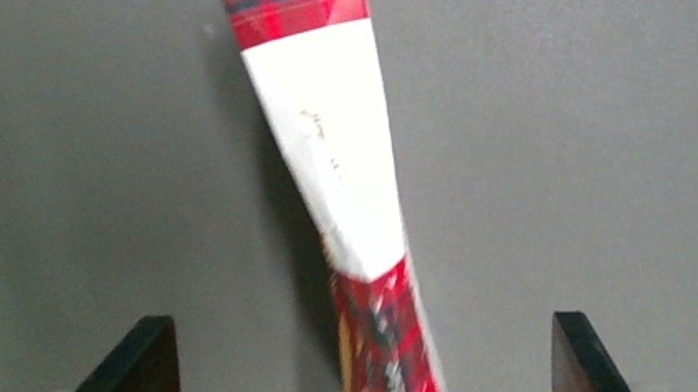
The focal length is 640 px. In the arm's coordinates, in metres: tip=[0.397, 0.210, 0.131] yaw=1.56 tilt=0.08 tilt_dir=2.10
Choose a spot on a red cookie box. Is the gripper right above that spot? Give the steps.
Red cookie box: at (353, 255)
Spot straight below the gripper: (358, 279)
Offset right in the picture ≈ -0.002 m
Offset up in the picture ≈ 0.008 m
Picture right, in the arm's axes = (cos(yaw), sin(yaw)) = (cos(1.56), sin(1.56)) = (0.011, 1.000)
Picture up, in the arm's axes = (-sin(yaw), cos(yaw)) = (-1.000, 0.011)
Move = offset right × picture right + offset up × picture up = -0.002 × (0.011, 1.000) + 0.008 × (-1.000, 0.011) = (-0.008, -0.002) m
Target = tip + move = (0.397, 0.210) + (-0.008, -0.002) = (0.389, 0.208) m
Length of the move = √((-0.008)² + (-0.002)²) = 0.008 m
Lined up (within 0.02 m)? 0.008 < 0.02, so yes
